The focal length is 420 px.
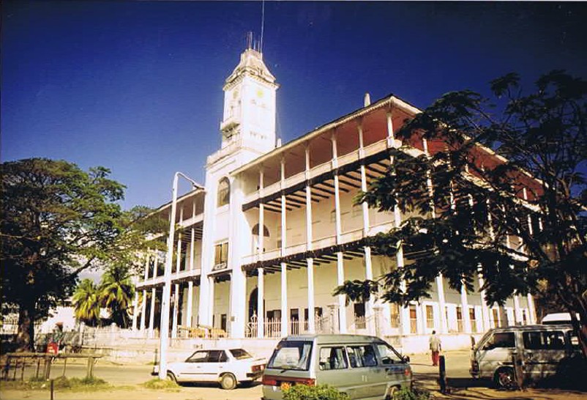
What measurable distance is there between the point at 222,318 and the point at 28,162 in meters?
20.6

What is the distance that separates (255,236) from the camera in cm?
3228

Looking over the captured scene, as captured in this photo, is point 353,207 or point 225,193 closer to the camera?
point 353,207

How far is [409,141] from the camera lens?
11.9m

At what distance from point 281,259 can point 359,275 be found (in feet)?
16.9

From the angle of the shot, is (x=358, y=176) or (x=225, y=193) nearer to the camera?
(x=358, y=176)

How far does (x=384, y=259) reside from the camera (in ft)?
84.8

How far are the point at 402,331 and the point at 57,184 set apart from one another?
20000 millimetres

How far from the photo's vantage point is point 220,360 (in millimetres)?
13695

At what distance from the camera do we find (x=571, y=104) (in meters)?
9.32

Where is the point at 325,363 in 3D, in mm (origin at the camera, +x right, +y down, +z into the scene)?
(615, 3145, 8055)

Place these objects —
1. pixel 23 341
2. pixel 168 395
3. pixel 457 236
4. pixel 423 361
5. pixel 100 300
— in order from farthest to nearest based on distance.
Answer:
pixel 100 300 > pixel 23 341 > pixel 423 361 > pixel 168 395 > pixel 457 236

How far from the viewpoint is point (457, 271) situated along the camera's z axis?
8.67m

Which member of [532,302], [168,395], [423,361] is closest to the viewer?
[168,395]

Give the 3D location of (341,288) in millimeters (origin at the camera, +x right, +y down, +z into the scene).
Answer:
(1161, 2136, 10102)

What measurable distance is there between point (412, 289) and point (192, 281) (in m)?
29.0

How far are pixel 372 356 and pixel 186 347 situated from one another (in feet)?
61.2

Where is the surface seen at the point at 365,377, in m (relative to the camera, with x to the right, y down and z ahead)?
(1.47, 3.62, 8.52)

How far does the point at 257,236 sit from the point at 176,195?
52.6ft

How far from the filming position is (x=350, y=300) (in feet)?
34.6

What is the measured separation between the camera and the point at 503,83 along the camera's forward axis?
9906mm

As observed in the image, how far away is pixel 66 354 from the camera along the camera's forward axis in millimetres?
12469
